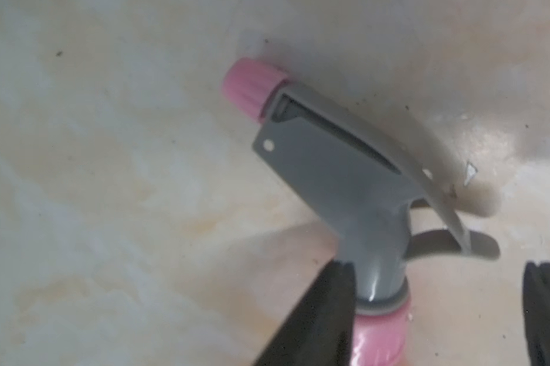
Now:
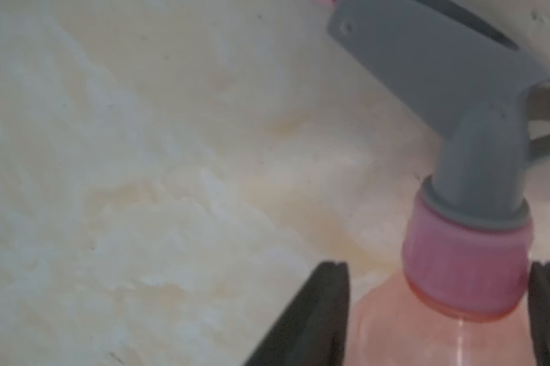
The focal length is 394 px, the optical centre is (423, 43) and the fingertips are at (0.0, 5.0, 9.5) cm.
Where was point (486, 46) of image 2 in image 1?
[377, 169]
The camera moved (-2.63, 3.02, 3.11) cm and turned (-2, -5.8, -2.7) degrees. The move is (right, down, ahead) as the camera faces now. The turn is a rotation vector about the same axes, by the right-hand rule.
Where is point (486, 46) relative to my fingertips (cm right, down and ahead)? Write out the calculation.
Match in image 1: (377, 169)
Lens distortion: small, but non-square pixels can throw off triangulation
Depth by eye ~ 9.1 cm
Right of the camera = (x - centre x) * depth / focal length = (486 - 423) * 9.1 / 394 = 1.5 cm
Down from the camera = (y - centre y) * depth / focal length = (46 - 43) * 9.1 / 394 = 0.1 cm
Offset = (right, down, depth) - fingertips = (1.5, 0.1, 9.1) - (0.0, 5.0, 9.5) = (1.5, -4.9, -0.4) cm
Between the fingers? no
